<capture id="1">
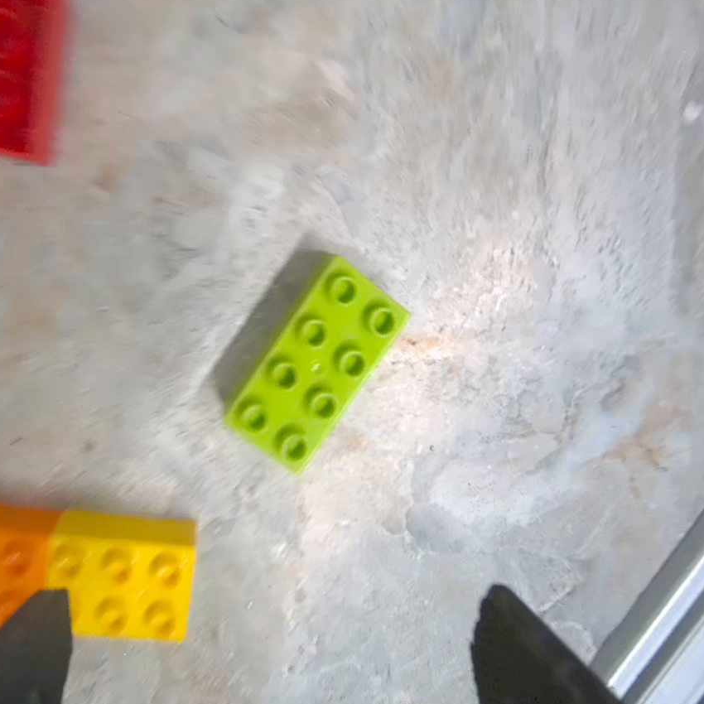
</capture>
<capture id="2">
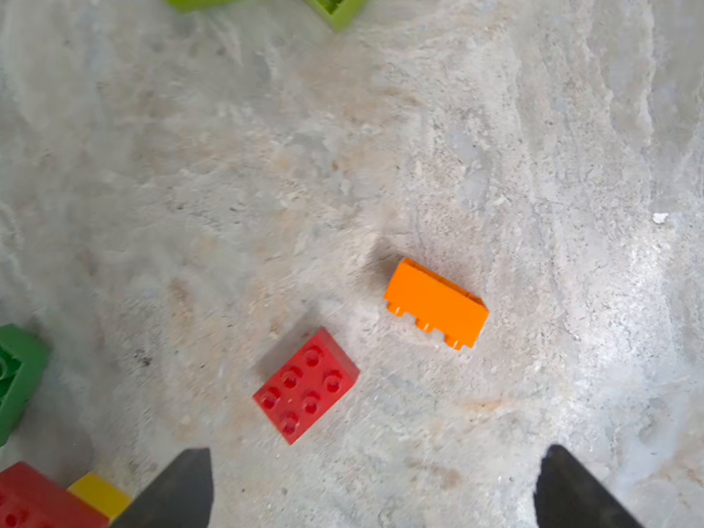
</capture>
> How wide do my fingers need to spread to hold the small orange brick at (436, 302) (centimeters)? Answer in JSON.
{"result_cm": 2.6}
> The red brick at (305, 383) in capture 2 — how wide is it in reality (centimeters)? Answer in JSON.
{"result_cm": 3.1}
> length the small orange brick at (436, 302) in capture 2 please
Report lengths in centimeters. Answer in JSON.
{"result_cm": 4.9}
